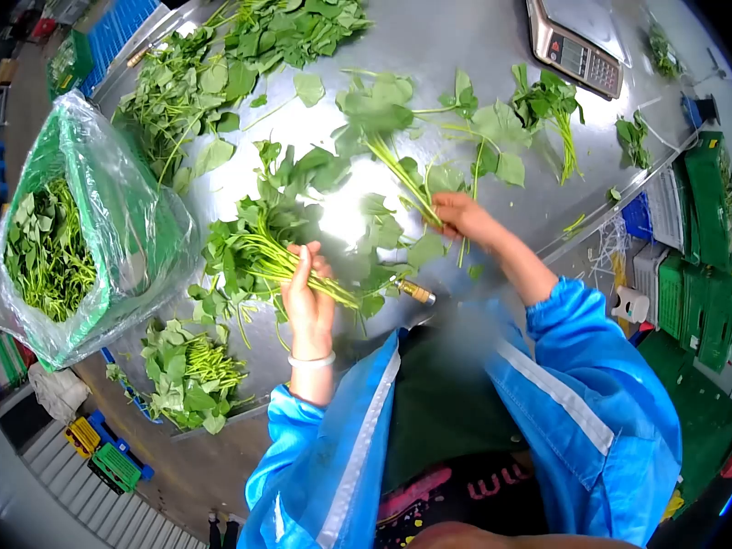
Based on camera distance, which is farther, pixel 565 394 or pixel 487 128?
pixel 487 128

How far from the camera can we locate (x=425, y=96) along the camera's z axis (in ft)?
1.632

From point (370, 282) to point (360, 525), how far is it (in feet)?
1.510

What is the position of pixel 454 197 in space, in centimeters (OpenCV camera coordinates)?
(13.0, -11.2, 38.6)

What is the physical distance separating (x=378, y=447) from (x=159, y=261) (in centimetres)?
45.3

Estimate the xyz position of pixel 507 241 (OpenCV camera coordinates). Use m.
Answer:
(0.196, -0.047, 0.355)

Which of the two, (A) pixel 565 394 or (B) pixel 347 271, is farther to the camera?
(B) pixel 347 271

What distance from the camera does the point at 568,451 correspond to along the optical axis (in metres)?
0.132

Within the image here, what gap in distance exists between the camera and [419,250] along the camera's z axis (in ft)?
1.855

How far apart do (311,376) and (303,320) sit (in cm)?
8.5

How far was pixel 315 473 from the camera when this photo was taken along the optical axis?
23.0cm

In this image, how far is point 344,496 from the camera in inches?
7.25

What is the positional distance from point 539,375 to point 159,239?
0.609 metres

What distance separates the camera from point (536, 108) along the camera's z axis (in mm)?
414

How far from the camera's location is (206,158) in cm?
51.3

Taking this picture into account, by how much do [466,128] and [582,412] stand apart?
1.822 ft

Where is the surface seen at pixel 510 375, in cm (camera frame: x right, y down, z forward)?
(13.3, 9.0, 22.0)

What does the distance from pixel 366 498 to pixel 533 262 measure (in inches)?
13.87

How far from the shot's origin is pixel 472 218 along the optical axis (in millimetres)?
367

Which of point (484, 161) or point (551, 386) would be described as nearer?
point (551, 386)

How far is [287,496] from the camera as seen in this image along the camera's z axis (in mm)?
210
